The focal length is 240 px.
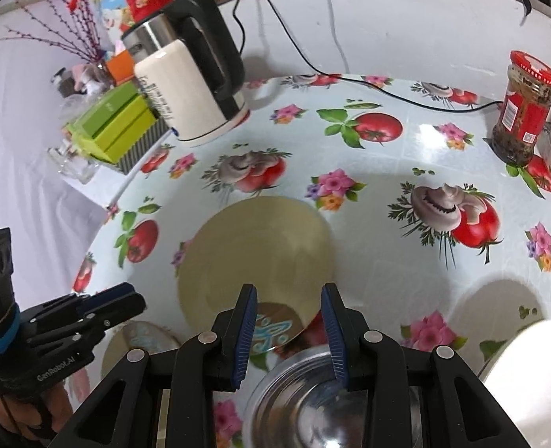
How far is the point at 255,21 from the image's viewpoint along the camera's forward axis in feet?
1.41

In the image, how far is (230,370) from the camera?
0.07 meters

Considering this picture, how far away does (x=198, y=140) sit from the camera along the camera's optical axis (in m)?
0.37

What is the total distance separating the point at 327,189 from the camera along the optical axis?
0.811ft

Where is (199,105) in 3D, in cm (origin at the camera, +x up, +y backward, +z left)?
(17.9, -32.6, 11.6)

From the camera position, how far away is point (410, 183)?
220mm

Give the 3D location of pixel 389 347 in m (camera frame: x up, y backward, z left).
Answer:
(-0.042, -0.069, -0.038)

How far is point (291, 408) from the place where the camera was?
14.0 cm

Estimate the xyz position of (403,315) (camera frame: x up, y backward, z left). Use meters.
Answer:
(-0.071, -0.160, -0.099)

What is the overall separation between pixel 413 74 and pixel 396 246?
1.381ft

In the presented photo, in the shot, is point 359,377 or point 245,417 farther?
point 245,417

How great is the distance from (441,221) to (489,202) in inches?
2.69

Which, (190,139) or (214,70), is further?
(190,139)

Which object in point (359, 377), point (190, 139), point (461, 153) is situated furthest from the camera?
point (190, 139)

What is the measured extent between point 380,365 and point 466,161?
0.872 ft

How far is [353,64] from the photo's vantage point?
0.44 m

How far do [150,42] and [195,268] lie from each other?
321 millimetres

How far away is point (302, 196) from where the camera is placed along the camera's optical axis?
0.25m

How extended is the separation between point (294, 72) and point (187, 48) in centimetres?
35.0

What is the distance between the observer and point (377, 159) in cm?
24.9

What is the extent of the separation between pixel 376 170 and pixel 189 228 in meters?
0.23

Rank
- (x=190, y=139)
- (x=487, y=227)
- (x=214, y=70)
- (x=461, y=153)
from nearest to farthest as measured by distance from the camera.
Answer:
(x=487, y=227)
(x=461, y=153)
(x=214, y=70)
(x=190, y=139)

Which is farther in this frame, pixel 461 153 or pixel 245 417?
pixel 461 153
